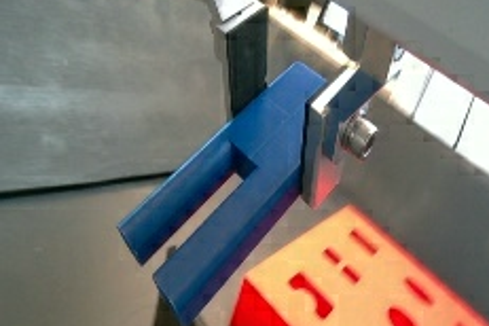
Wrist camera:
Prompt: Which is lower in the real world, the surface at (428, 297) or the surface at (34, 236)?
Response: the surface at (34, 236)

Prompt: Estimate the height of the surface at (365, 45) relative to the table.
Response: 21.0 cm

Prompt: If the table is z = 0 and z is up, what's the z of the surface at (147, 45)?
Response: 10.3 cm

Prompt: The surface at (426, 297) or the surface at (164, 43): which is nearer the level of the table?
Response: the surface at (426, 297)

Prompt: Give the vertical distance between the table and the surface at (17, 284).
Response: 0.0 cm

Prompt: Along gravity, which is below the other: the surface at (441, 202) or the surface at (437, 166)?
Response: the surface at (441, 202)

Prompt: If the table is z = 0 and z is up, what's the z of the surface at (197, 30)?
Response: 12.5 cm

